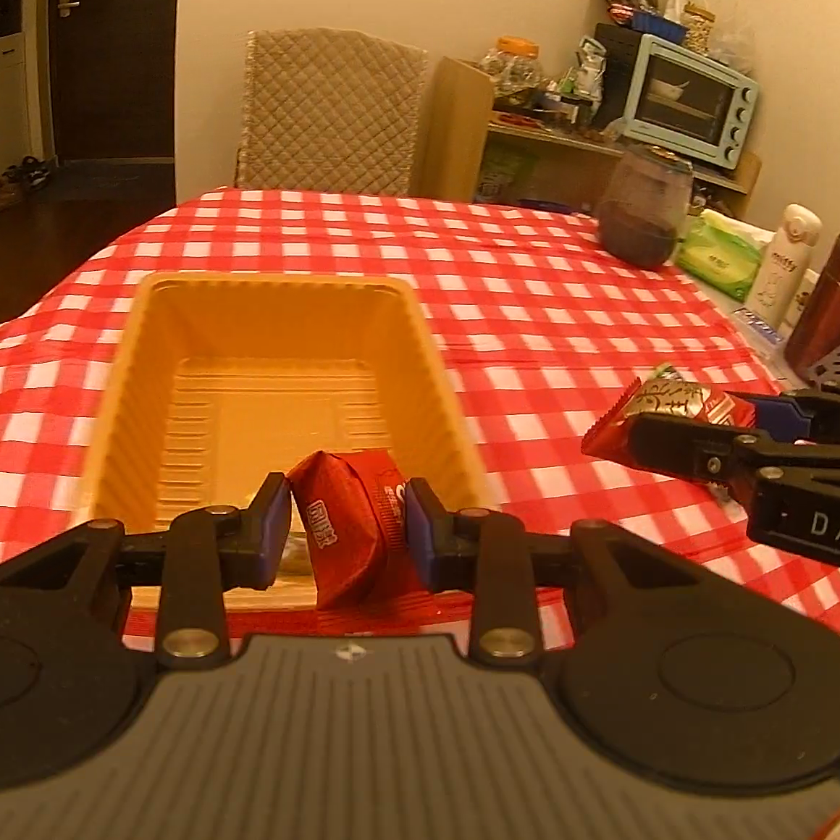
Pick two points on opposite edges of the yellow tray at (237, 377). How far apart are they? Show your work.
Actual size ≈ 21.4 cm
Edges: (101, 406), (446, 380)
Size in the image = √((446 − 101)² + (406 − 380)²) = 346 px
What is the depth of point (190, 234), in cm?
60.3
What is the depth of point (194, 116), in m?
1.39
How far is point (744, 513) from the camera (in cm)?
34.8
